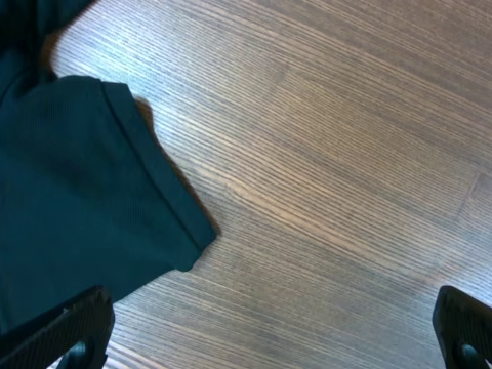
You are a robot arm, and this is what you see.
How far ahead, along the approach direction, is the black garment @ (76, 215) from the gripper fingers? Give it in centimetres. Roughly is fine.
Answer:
11 centimeters.
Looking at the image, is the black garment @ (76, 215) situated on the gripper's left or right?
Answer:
Left.
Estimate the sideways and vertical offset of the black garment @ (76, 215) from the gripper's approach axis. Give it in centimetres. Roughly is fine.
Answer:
Left by 13 centimeters, down by 4 centimeters.
